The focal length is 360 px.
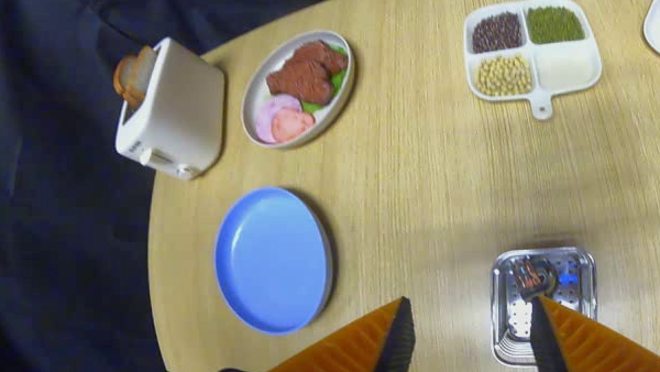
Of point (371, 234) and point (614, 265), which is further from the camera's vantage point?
point (371, 234)

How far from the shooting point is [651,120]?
24.5 centimetres

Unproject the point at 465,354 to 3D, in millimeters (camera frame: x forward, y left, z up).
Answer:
(304, -116, -196)

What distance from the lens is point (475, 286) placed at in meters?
0.32

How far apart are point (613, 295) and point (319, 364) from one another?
286 mm

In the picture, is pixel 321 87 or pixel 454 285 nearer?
pixel 454 285

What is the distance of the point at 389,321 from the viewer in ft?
0.42

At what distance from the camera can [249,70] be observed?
63.8 centimetres

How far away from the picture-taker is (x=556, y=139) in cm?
30.5

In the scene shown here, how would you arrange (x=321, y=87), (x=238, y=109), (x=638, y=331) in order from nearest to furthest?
(x=638, y=331), (x=321, y=87), (x=238, y=109)

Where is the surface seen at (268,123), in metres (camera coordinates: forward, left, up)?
(0.531, 0.095, 0.101)

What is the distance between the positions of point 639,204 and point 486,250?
0.16 m

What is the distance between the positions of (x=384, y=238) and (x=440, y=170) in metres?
0.10

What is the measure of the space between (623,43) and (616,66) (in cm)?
4.3

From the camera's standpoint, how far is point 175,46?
551mm

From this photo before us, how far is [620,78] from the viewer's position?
0.897 ft

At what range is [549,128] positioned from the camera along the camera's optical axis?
31.2 centimetres

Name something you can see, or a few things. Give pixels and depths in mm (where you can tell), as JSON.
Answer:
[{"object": "square wire cutlery holder", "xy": [571, 288]}, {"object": "round blue plate", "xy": [273, 259], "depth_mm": 464}, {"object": "white toaster", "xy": [172, 110], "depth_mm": 514}]
